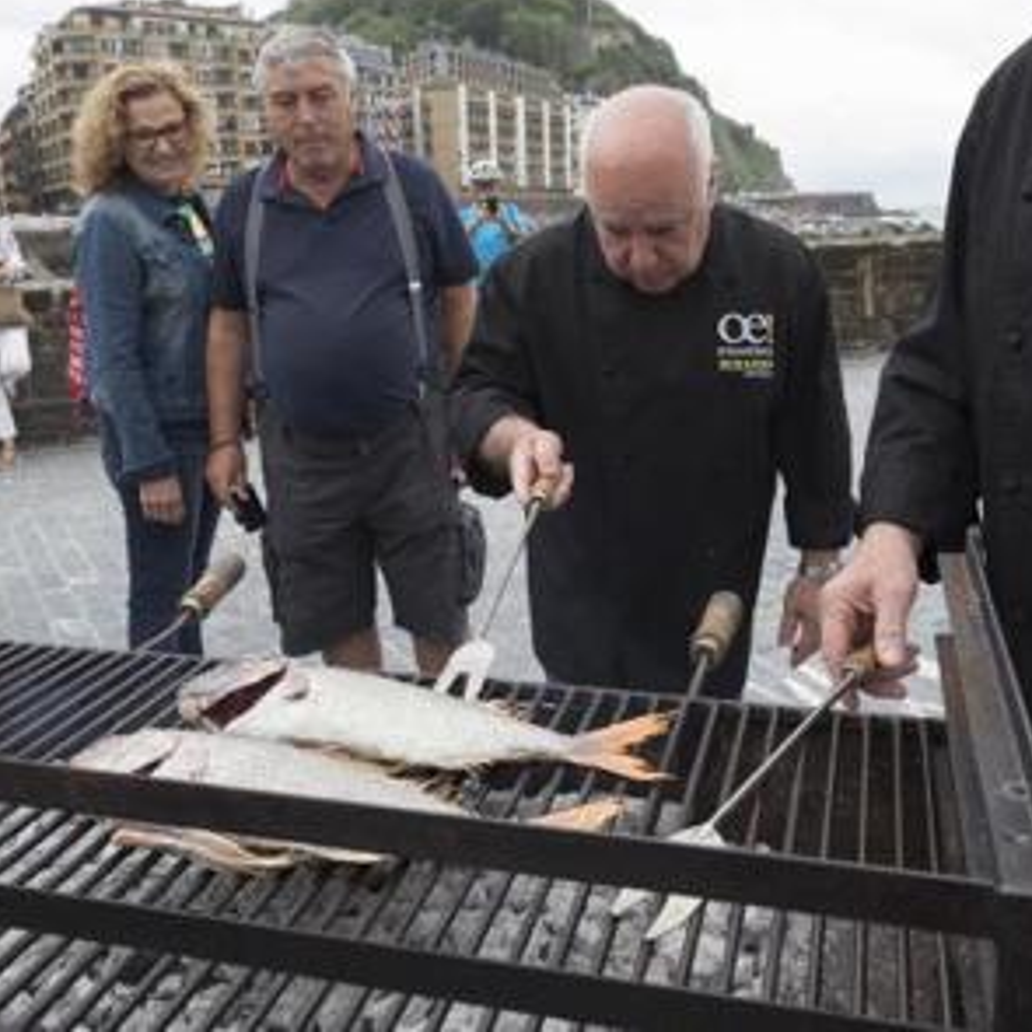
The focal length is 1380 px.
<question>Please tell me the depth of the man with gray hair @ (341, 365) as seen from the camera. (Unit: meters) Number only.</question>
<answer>2.39</answer>
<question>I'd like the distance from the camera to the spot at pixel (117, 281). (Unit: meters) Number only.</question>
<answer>2.53</answer>
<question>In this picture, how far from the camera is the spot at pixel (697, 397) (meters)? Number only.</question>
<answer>1.92</answer>
